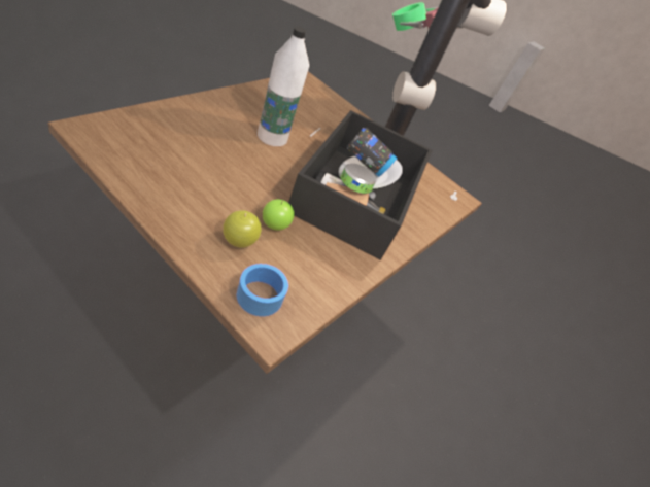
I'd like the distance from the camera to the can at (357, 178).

about 3.5 feet

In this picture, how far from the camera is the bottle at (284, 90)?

about 3.7 feet

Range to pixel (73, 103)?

about 7.0 feet

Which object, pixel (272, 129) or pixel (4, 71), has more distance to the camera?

pixel (4, 71)

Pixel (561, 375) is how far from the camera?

about 6.2 feet

